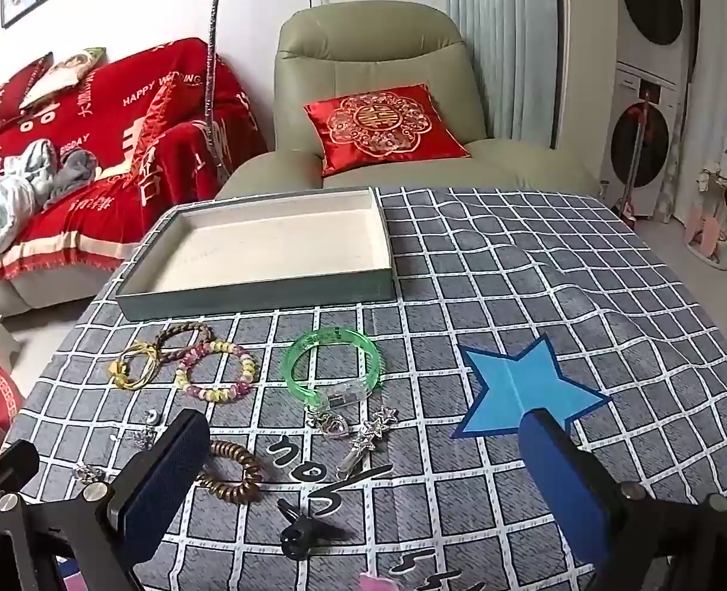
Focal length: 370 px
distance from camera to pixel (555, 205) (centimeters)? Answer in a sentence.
The depth of pixel (555, 205) is 52 centimeters.
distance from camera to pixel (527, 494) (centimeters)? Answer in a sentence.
The depth of pixel (527, 494) is 19 centimeters.
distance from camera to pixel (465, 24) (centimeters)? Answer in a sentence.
The depth of pixel (465, 24) is 126 centimeters.
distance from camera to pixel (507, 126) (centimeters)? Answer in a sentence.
The depth of pixel (507, 126) is 122 centimeters.
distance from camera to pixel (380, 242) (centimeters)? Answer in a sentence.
The depth of pixel (380, 242) is 41 centimeters.
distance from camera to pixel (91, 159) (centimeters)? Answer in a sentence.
The depth of pixel (91, 159) is 122 centimeters.
